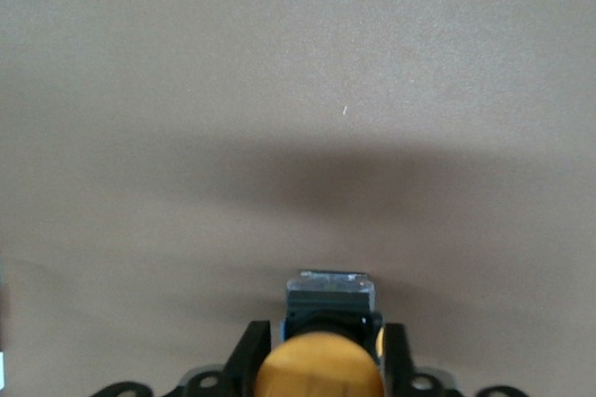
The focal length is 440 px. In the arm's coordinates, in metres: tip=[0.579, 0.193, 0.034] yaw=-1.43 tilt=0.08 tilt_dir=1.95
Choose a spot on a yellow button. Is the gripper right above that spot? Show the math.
Yellow button: pixel (318, 391)
Spot straight below the gripper: (329, 348)
Offset right in the image ≈ 0.002 m
Offset up in the image ≈ 0.006 m, after correcting for the viewing angle (in raw pixels, the point is below the landing spot)
Image right, in the arm's axes = (cos(yaw), sin(yaw)) = (cos(-1.43), sin(-1.43)) = (0.140, -0.990)
Image up, in the arm's axes = (-sin(yaw), cos(yaw)) = (0.990, 0.140)
Move = offset right · image right + offset up · image up = 0.002 · (0.140, -0.990) + 0.006 · (0.990, 0.140) = (0.006, -0.001) m
Target = tip + move = (0.579, 0.193) + (0.006, -0.001) = (0.585, 0.192) m
Length of the move = √(0.006² + (-0.001)²) = 0.006 m
Lined up (within 0.02 m)? 0.006 < 0.02, so yes
